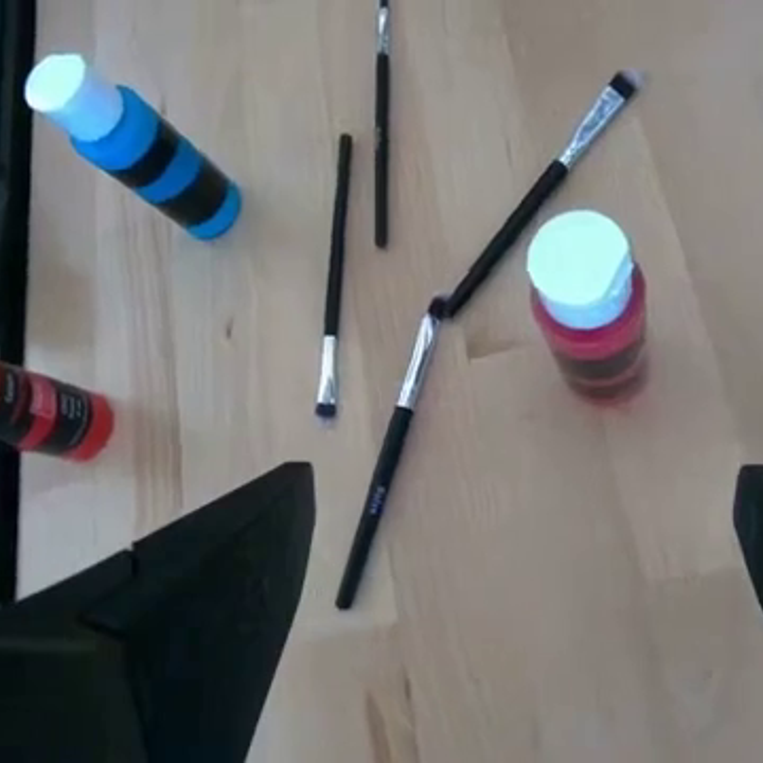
Operator: Suppose the image were accidentally flipped top-to-bottom. On which side of centre would the blue bottle near [119, 130] then be, right or left?
a) left
b) right
Robot: a
Operator: Suppose a toy car drives from the blue bottle near [119, 130] straight to the photo's right side. Does it have to cross the middle of the photo?
a) no
b) yes
Robot: b
